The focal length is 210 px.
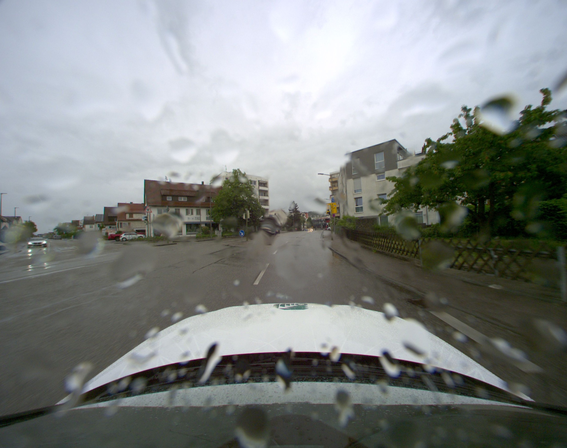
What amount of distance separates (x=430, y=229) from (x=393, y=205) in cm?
721

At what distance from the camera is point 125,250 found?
1873 centimetres

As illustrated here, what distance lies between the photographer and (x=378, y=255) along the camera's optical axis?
8.87 m

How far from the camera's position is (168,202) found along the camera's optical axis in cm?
4461

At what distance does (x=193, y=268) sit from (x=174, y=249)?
9.82m

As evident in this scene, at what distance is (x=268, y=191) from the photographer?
211 feet

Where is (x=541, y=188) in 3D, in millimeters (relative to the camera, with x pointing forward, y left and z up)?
(8433, -10112, 1327)

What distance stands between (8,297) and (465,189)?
49.5ft

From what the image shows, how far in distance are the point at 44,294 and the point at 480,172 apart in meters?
15.3

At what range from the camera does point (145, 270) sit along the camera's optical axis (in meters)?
7.90

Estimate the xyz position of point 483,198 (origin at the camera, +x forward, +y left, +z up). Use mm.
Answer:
(9898, -9139, 1118)

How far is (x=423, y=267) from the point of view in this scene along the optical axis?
21.4 feet

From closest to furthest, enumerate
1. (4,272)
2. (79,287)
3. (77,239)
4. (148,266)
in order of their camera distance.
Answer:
(79,287), (148,266), (4,272), (77,239)

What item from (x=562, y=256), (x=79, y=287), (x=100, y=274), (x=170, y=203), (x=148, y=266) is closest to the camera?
(x=562, y=256)

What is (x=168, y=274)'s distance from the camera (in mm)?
6849

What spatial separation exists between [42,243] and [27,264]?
29.6 m

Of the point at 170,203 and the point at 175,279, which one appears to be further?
the point at 170,203

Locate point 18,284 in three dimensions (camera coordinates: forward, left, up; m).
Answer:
(6.31, 8.00, -1.82)

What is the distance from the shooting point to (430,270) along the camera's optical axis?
624 centimetres

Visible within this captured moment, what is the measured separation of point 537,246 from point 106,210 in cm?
9679

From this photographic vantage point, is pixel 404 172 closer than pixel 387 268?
No

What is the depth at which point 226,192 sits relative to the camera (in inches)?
1569

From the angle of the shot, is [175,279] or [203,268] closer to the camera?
[175,279]
